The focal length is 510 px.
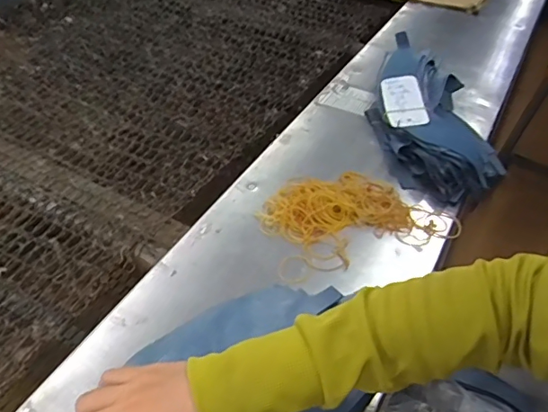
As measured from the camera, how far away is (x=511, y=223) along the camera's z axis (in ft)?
5.827

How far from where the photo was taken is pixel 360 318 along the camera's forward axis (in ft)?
1.138

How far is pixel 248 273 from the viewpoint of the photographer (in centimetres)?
53.5

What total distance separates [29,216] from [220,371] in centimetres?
39.5

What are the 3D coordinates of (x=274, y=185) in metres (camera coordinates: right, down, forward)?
(0.001, -0.026, 0.646)

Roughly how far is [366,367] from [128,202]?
408 millimetres

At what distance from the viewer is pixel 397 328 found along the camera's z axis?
339mm

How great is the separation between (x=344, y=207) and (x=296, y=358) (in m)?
0.287

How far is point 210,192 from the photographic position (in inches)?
38.64

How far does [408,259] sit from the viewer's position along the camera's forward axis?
57.1cm

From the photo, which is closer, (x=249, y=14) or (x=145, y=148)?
(x=145, y=148)

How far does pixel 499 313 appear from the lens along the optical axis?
1.101 ft

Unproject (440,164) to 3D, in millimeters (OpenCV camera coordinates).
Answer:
(212, -53, 646)

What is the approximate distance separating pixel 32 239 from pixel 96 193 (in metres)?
0.100

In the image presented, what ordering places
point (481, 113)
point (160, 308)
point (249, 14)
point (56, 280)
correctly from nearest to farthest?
point (160, 308) → point (56, 280) → point (481, 113) → point (249, 14)

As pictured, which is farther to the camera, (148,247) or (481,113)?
(481,113)

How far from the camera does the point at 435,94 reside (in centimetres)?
75.6

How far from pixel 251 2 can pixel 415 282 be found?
2.961 ft

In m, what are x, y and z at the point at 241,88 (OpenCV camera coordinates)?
(-0.056, -0.201, 0.871)

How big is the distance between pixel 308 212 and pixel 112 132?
35.1 centimetres

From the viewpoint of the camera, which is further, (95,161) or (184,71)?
(184,71)

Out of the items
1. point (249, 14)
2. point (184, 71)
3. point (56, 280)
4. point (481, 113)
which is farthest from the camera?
point (249, 14)

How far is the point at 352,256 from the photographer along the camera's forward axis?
1.860ft
